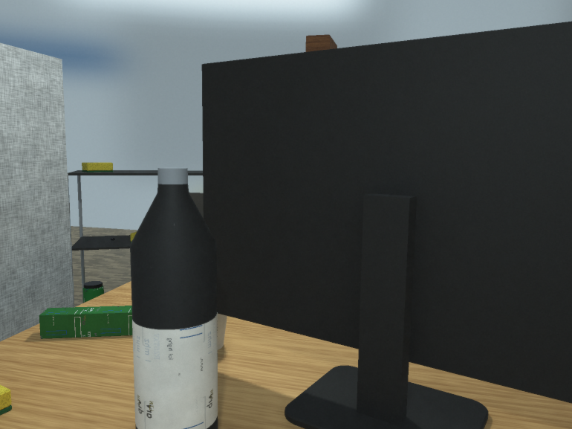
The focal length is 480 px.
depth excess of the monitor near (434, 221) over the bottle near (174, 314) - 7 centimeters.
the box near (86, 322) camera range - 84 centimeters.
measured distance the bottle near (174, 314) to the box near (86, 322) - 45 centimeters.
distance camera to the point at (145, 421) - 49 centimeters.
sensor-to-point at (114, 241) distance - 206 centimeters.
distance from camera to the point at (492, 233) - 51 centimeters.
